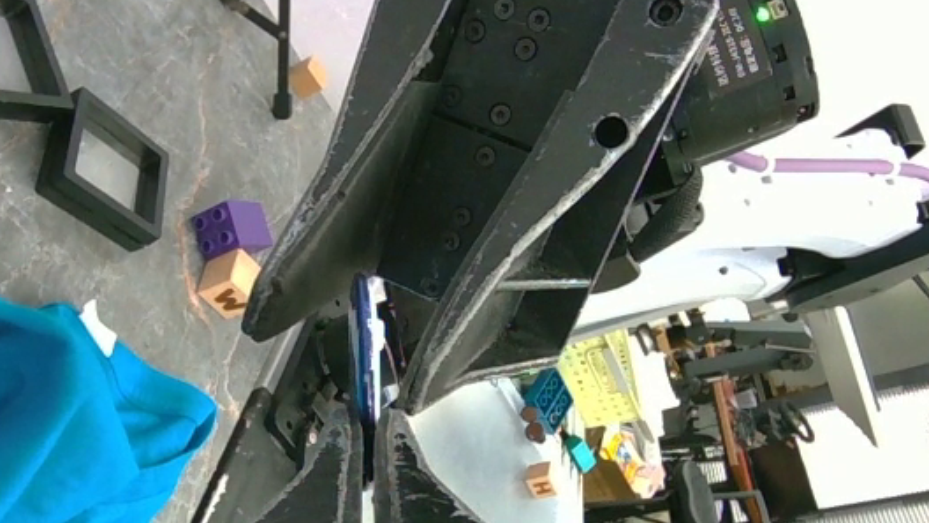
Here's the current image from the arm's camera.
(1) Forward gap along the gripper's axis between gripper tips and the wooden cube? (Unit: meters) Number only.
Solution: 0.249
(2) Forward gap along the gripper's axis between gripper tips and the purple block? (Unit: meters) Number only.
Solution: 0.283
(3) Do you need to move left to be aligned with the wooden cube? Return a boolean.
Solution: True
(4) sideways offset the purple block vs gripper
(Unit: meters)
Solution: left by 0.093
